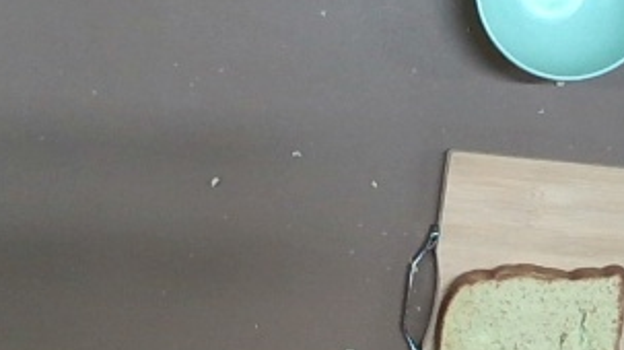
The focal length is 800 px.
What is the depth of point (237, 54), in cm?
59.5
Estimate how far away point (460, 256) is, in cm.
60.6
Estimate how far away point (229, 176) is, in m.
0.607
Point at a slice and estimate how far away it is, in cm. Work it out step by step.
Pixel: (528, 332)
Edge pixels: (439, 329), (618, 340)
Apparent span = sqrt((618 - 439)^2 + (340 - 329)^2) = 179 px
Actual span: about 13.7 cm
Distance from the camera = focal length * actual span / apparent span = 800 * 13.7 / 179 = 61.2 cm
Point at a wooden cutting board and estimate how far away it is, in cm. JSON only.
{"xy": [569, 215], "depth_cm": 60.4}
